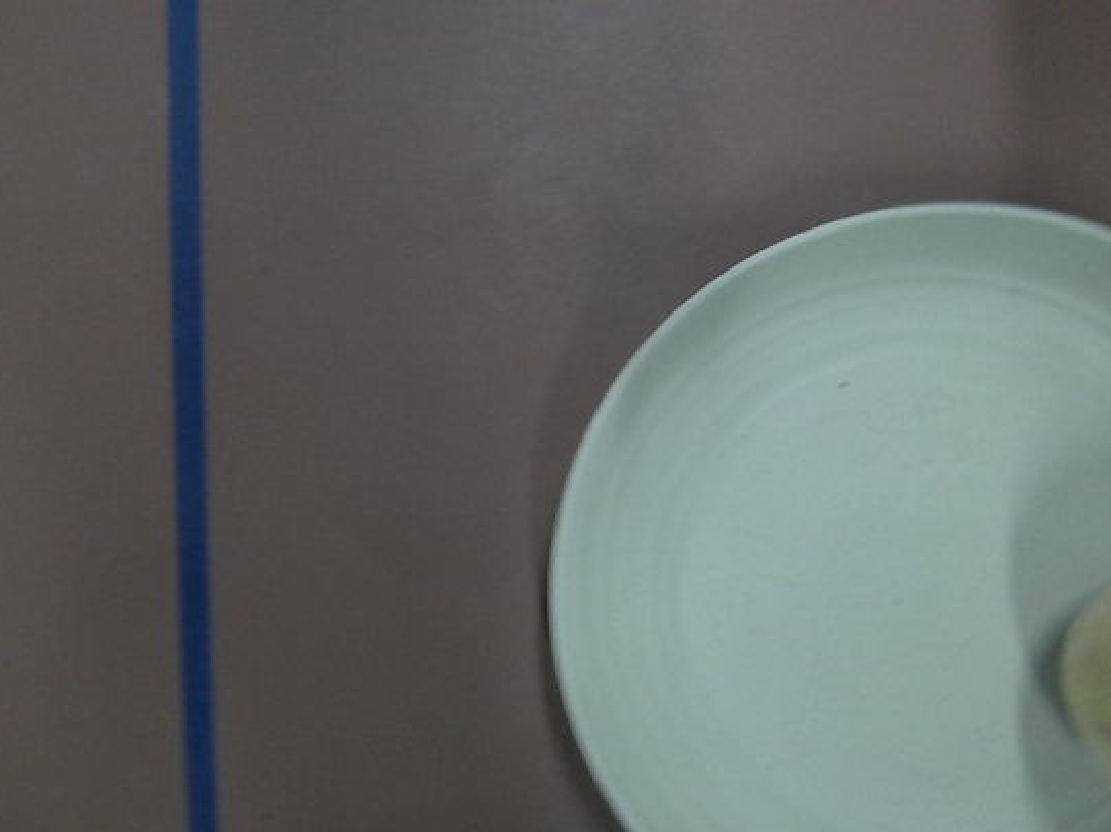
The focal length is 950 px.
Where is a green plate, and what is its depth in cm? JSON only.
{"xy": [849, 496], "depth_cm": 28.7}
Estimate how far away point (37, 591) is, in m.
0.30
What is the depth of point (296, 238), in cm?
29.7
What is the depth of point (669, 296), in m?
0.29
